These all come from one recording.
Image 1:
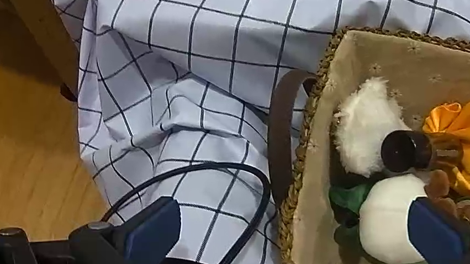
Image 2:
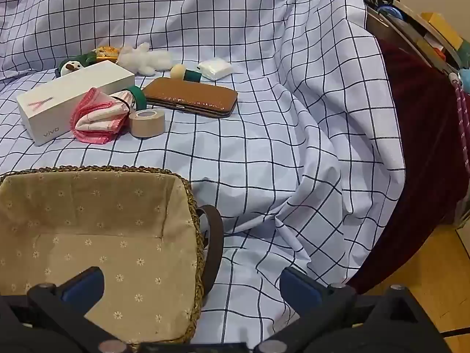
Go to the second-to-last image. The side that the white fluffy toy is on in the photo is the right.
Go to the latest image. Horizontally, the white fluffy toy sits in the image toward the left.
